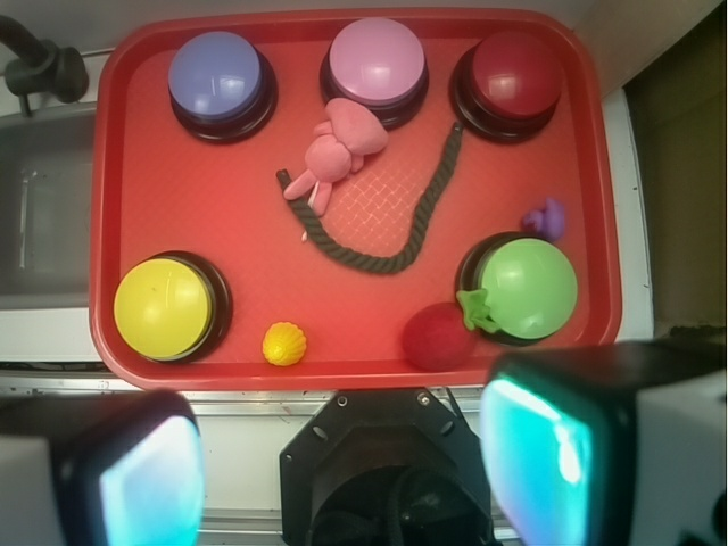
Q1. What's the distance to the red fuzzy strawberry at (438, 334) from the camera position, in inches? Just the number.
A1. 10.0

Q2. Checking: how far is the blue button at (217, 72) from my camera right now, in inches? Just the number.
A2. 10.4

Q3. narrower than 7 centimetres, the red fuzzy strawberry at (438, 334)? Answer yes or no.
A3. Yes.

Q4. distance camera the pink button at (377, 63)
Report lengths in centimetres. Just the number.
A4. 27.0

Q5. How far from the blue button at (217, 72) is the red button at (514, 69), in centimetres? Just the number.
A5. 21.7

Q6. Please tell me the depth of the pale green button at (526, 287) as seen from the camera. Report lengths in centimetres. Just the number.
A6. 25.5

